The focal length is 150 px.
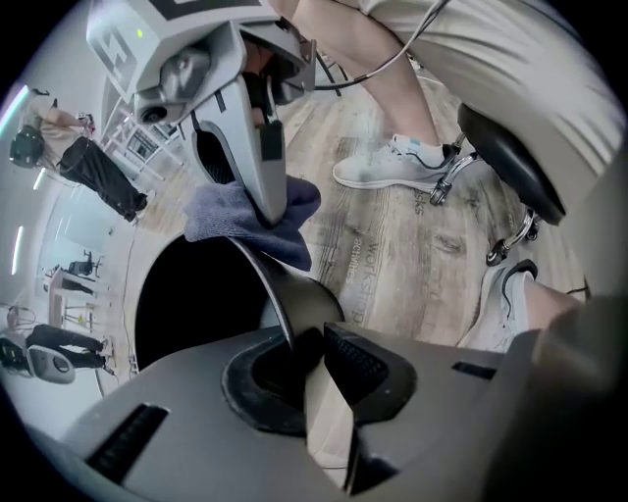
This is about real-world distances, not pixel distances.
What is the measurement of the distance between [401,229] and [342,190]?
0.19m

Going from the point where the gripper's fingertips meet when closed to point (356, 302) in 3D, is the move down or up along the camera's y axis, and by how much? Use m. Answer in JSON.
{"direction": "down", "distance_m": 0.054}

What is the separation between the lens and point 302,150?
49.3cm

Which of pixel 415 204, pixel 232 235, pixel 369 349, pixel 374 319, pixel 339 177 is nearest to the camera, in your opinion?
pixel 369 349

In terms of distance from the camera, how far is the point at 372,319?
0.27 m

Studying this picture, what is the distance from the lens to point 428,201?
31.2 centimetres

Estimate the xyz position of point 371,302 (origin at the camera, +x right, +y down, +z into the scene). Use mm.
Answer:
(114, 107, 280)

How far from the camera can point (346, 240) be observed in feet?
1.11

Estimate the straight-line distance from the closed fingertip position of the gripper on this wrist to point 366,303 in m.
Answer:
0.20

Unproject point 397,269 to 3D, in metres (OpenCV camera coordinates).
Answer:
(0.174, 0.040, 0.287)

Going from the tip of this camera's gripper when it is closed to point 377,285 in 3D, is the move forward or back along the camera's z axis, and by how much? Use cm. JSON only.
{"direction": "forward", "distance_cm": 17.8}

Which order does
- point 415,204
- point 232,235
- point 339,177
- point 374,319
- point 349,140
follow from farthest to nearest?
1. point 349,140
2. point 339,177
3. point 415,204
4. point 374,319
5. point 232,235

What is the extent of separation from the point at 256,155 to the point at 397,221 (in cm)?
33.7

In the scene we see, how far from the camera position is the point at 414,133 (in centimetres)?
21.8

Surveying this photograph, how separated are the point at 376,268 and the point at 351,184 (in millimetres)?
230

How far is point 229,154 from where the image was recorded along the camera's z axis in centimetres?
7.5

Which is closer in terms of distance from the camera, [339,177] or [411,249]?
[411,249]

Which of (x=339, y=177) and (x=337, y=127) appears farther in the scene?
(x=337, y=127)

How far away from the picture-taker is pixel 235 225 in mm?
89

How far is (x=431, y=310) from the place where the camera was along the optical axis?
241 mm

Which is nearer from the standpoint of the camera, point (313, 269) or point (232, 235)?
point (232, 235)

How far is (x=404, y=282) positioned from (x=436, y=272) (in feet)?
0.25

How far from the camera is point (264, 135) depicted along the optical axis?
6.9 cm

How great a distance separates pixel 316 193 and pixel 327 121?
62.5 centimetres

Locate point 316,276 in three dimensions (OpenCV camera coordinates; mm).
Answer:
(3, 61, 328)

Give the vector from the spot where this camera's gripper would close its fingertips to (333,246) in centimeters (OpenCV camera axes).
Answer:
(3.4, -6.1, 23.2)

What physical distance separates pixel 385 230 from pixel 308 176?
284mm
